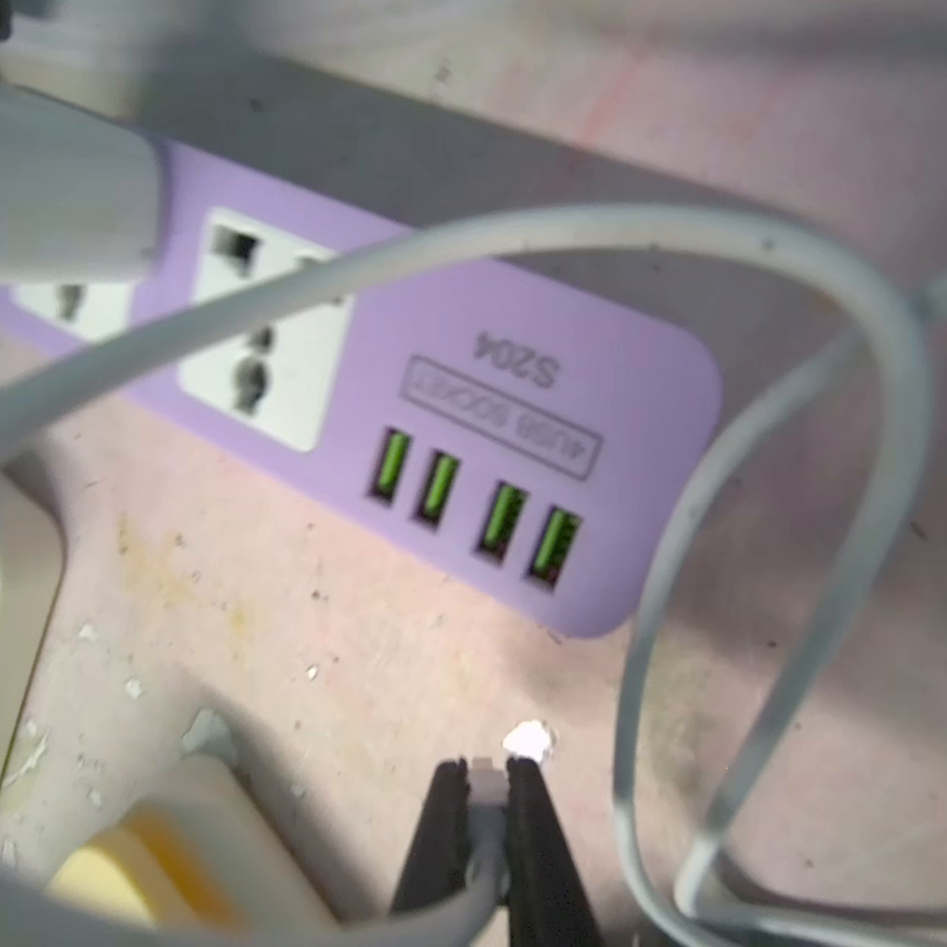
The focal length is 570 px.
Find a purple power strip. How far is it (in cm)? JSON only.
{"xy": [524, 376], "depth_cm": 8.9}
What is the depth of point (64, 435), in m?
0.174
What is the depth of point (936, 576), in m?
0.101
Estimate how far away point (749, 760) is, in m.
0.117
